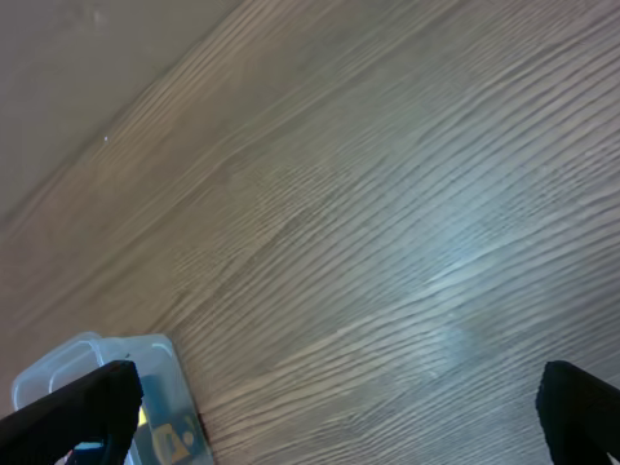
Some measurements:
When pixel column 618, row 165 and pixel column 141, row 141 are compared by distance to the camera, the closer is pixel column 618, row 165.
From the look of it, pixel column 215, row 358 is 45 centimetres from the camera.
Measured from the camera, pixel column 167, row 362 is 46 centimetres away.
From pixel column 167, row 362 to pixel column 141, row 141 it is 27 centimetres.
The estimated depth of pixel column 517, row 88 from the camera is 34 centimetres.
Looking through the camera, pixel column 100, row 419 is about 8 centimetres away.
